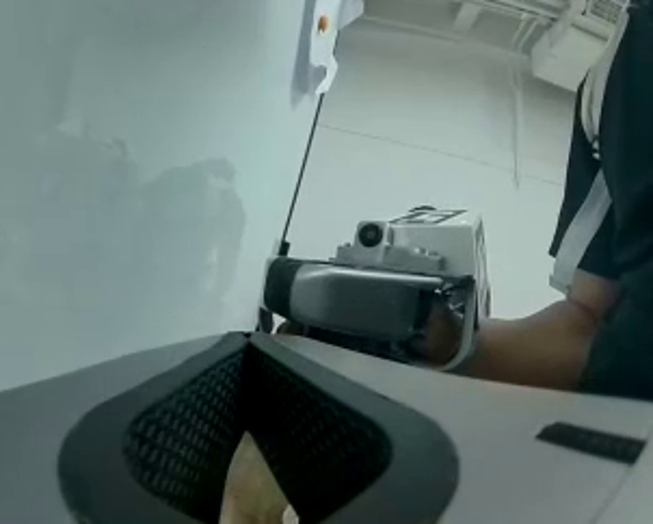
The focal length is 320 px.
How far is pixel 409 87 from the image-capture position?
7.436ft

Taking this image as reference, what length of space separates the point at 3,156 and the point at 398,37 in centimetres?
290.9

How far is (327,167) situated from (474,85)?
1355mm

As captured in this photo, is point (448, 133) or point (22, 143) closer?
point (22, 143)

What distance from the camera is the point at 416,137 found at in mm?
2255

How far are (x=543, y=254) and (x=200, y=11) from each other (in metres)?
2.662

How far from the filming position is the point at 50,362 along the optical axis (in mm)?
118

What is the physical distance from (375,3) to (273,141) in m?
2.584

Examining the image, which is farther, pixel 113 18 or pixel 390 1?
pixel 390 1

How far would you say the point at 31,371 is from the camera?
0.106m

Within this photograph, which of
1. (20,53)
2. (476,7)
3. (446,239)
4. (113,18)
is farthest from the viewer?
(476,7)

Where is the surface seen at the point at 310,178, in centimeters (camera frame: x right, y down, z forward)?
(-10.1, -57.0, 222.7)

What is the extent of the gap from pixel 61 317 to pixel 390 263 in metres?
0.192

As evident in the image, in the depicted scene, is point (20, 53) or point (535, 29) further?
point (535, 29)

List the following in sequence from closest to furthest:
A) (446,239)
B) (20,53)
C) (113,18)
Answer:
(20,53) < (113,18) < (446,239)

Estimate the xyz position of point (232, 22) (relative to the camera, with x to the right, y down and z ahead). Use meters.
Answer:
(-0.058, -0.160, 0.174)

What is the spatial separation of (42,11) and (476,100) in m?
2.790

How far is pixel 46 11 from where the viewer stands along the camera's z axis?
0.053 m

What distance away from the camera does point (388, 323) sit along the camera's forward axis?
163 millimetres

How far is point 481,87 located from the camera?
7.492ft

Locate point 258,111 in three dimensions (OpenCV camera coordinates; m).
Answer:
(-0.064, -0.147, 0.293)

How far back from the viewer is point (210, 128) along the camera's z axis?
201 mm

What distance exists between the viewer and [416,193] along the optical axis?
2242 millimetres
